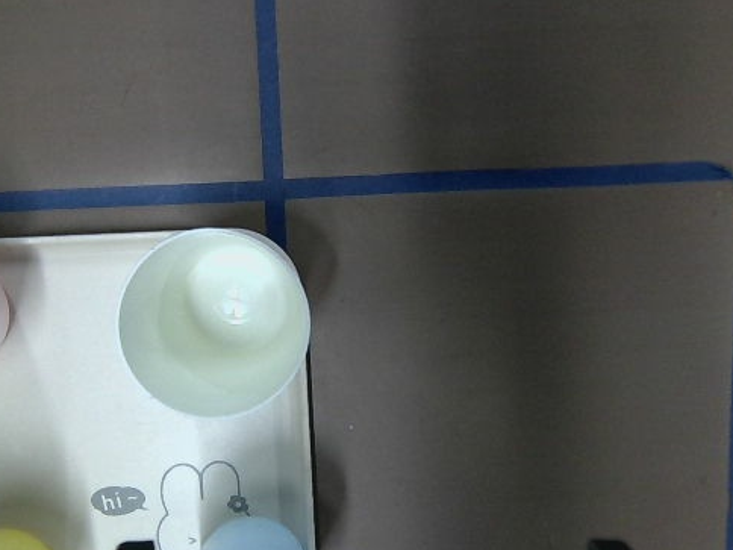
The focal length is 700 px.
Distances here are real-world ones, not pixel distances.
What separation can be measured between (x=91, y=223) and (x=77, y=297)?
3.8 centimetres

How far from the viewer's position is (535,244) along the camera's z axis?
36.3cm

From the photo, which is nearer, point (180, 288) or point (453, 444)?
point (180, 288)

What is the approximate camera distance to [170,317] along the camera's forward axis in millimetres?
334

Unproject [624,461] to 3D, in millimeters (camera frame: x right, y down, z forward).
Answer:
(137, 99, 378)

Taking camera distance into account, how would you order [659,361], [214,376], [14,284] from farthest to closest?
1. [659,361]
2. [14,284]
3. [214,376]

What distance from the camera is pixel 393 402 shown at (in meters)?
0.37

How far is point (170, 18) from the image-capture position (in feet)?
1.11

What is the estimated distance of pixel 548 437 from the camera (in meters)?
0.37

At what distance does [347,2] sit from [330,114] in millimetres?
53

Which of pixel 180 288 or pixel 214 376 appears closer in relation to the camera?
pixel 214 376

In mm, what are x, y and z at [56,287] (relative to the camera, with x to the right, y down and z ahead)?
(-156, 6, 346)

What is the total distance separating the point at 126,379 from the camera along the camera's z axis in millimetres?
354

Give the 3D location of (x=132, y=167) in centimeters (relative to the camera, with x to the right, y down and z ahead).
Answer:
(-11.6, -5.3, 34.5)

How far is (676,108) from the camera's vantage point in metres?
0.36

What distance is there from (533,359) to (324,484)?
128mm

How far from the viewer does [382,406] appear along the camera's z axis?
36.6 cm

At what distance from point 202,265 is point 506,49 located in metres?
0.18

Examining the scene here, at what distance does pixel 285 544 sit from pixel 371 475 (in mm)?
58

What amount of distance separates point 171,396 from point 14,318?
117 mm

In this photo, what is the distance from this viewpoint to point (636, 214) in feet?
1.20

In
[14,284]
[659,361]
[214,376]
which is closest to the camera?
[214,376]
